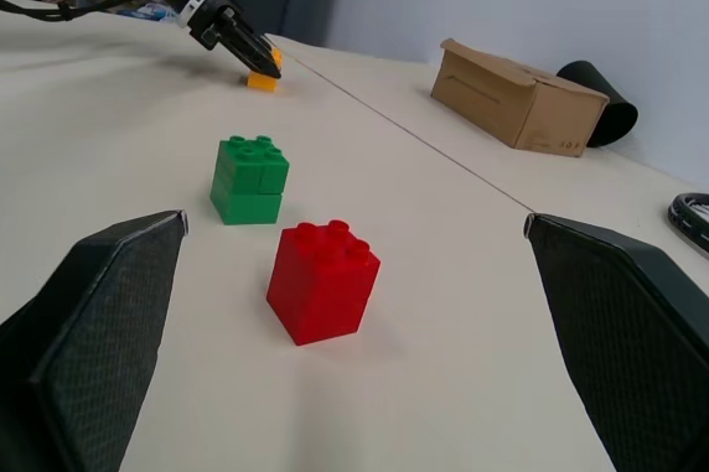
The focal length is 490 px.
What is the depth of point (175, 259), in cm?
9.5
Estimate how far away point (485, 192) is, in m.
0.419
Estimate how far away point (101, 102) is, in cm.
37.8
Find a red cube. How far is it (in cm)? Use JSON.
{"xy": [326, 268], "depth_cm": 18.9}
